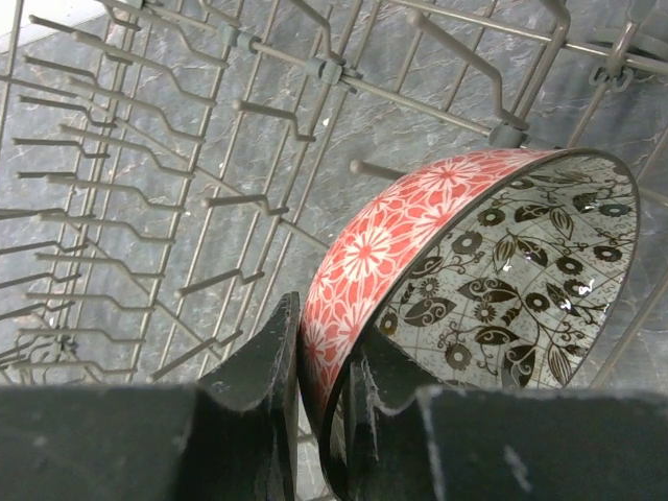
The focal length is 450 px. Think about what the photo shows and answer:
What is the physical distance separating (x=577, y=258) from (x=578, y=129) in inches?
3.18

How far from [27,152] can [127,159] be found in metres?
0.207

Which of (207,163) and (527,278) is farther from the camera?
(207,163)

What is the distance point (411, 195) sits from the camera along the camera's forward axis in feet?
0.355

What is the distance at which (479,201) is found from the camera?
3.82 inches

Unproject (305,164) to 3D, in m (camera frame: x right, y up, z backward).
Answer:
(-0.019, 0.058, -0.304)

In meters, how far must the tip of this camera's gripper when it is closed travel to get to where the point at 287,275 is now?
0.169

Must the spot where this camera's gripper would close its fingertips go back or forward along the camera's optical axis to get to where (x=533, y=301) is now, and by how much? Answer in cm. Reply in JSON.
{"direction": "forward", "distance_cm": 2.1}

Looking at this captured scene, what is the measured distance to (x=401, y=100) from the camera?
0.712 ft

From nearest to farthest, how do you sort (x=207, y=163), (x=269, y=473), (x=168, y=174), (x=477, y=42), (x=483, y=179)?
(x=269, y=473)
(x=483, y=179)
(x=477, y=42)
(x=207, y=163)
(x=168, y=174)

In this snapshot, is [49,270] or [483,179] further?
[49,270]

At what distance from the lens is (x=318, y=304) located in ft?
0.359

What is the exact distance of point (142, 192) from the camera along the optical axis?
39.7 centimetres

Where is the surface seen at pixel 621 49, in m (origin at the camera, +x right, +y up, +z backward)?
(0.113, 0.079, -0.178)

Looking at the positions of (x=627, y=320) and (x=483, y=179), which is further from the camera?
(x=627, y=320)

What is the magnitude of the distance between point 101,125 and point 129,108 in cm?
3.0

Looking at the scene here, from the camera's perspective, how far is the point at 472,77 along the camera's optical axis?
0.792 ft

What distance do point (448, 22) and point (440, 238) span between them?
0.200m

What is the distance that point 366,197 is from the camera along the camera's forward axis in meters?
0.279

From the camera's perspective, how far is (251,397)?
69mm

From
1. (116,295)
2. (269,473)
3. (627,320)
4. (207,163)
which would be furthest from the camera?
(116,295)

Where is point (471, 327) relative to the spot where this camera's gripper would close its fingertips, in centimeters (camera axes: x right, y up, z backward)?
(5.7, -1.3, -2.8)

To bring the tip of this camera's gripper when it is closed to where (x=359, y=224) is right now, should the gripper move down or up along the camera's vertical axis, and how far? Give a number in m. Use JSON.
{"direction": "up", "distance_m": 0.024}

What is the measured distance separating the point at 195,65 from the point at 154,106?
5.3 centimetres

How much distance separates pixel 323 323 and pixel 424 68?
0.200m

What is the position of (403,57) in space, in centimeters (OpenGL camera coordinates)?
(4.0, 11.2, -26.2)

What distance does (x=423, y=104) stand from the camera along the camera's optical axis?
218 millimetres
